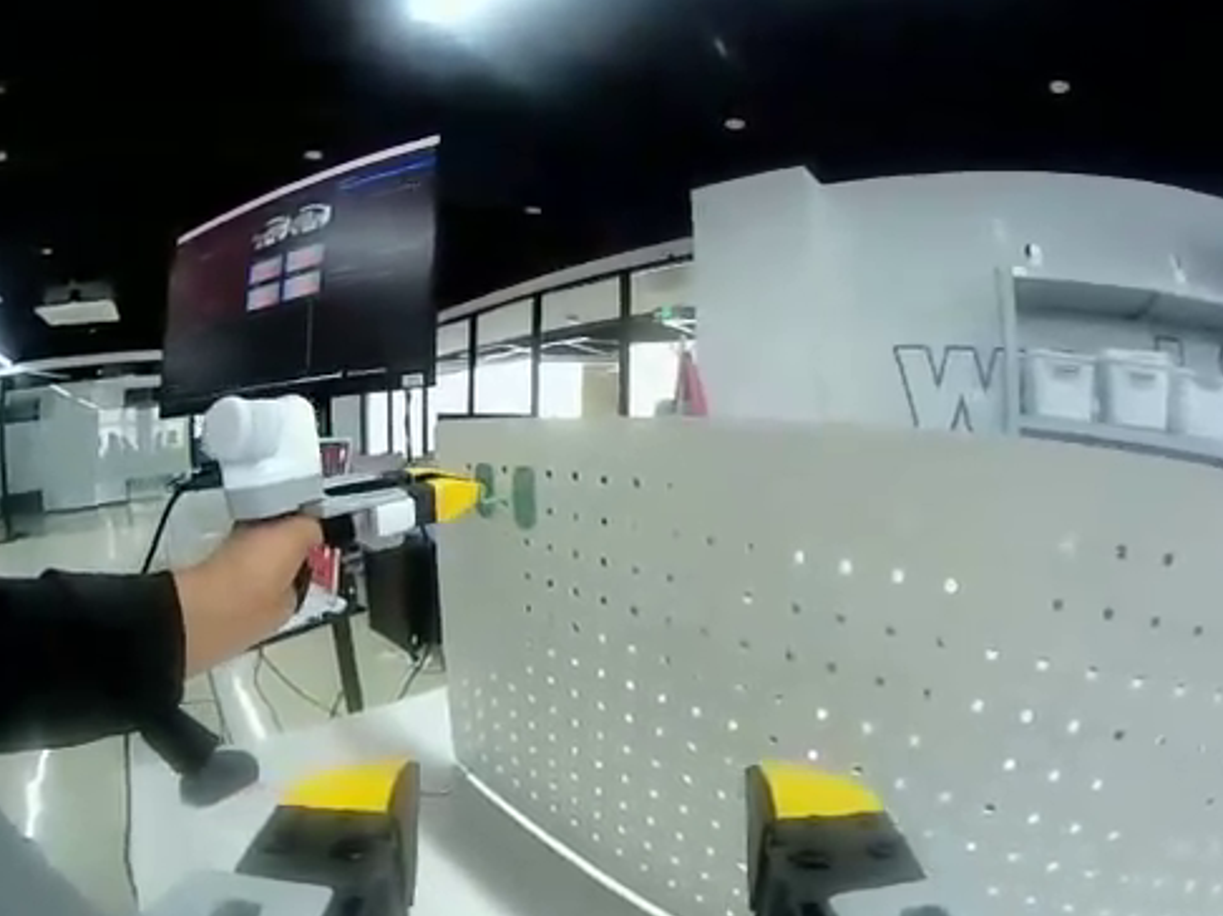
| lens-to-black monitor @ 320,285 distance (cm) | 62 |
